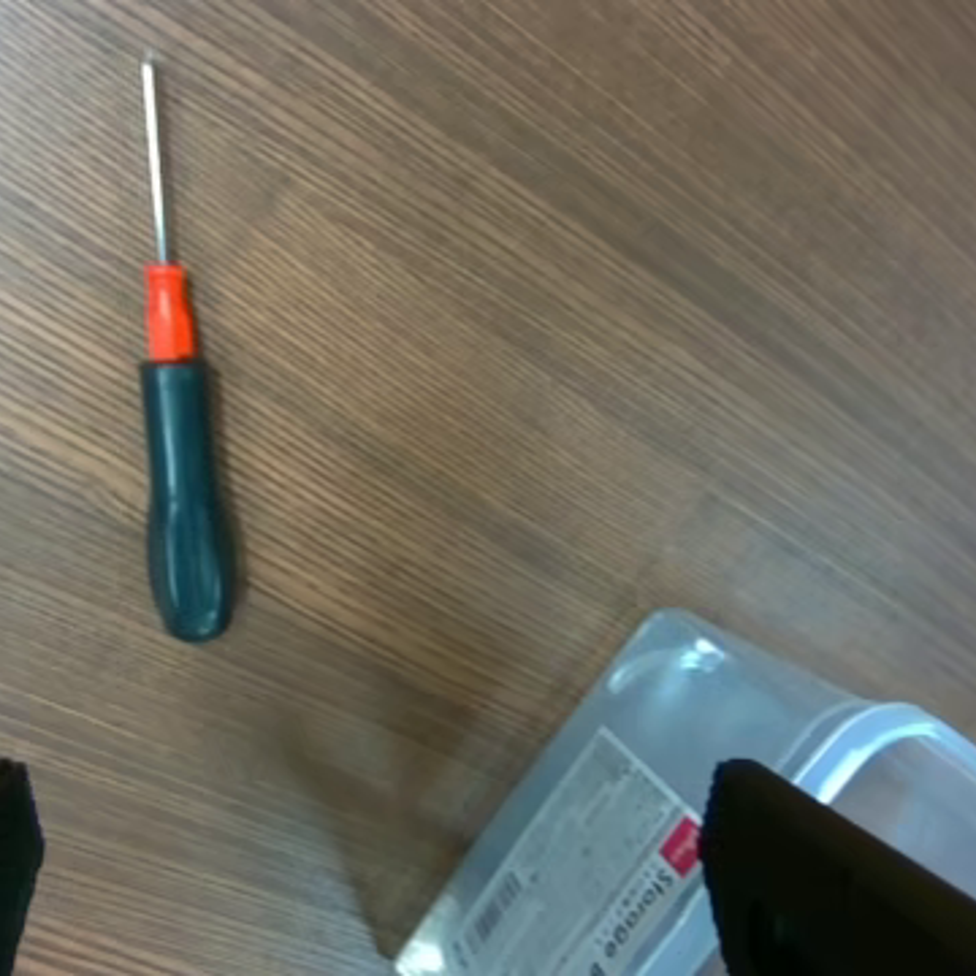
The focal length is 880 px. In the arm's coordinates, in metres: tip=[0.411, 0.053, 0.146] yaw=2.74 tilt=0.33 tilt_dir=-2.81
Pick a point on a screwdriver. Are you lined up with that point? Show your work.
Screwdriver: at (188, 516)
Going straight down, the gripper lands at: (232, 480)
Offset right in the image: about -0.013 m
Offset up in the image: about -0.005 m
Image right, in the arm's axes = (cos(yaw), sin(yaw)) = (cos(2.74), sin(2.74)) = (-0.920, 0.391)
Image up, in the arm's axes = (-sin(yaw), cos(yaw)) = (-0.391, -0.920)
Move = offset right * image right + offset up * image up = -0.013 * (-0.920, 0.391) + (-0.005) * (-0.391, -0.920) = (0.014, 0.000) m
Goal = tip + move = (0.411, 0.053) + (0.014, 0.000) = (0.425, 0.053) m
Distance to move = sqrt(0.014^2 + 0.000^2) = 0.014 m
Lined up (within 0.02 m)? 0.014 < 0.02, so yes
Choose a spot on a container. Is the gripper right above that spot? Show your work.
Container: at (573, 896)
Going straight down, the gripper lands at: (232, 480)
Offset right in the image: about 0.082 m
Offset up in the image: about -0.105 m
Image right, in the arm's axes = (cos(yaw), sin(yaw)) = (cos(2.74), sin(2.74)) = (-0.920, 0.391)
Image up, in the arm's axes = (-sin(yaw), cos(yaw)) = (-0.391, -0.920)
Move = offset right * image right + offset up * image up = 0.082 * (-0.920, 0.391) + (-0.105) * (-0.391, -0.920) = (-0.034, 0.129) m
Goal = tip + move = (0.411, 0.053) + (-0.034, 0.129) = (0.377, 0.182) m
Distance to move = sqrt((-0.034)^2 + 0.129^2) = 0.133 m
Lined up (within 0.02 m)? 0.133 >= 0.02, so no
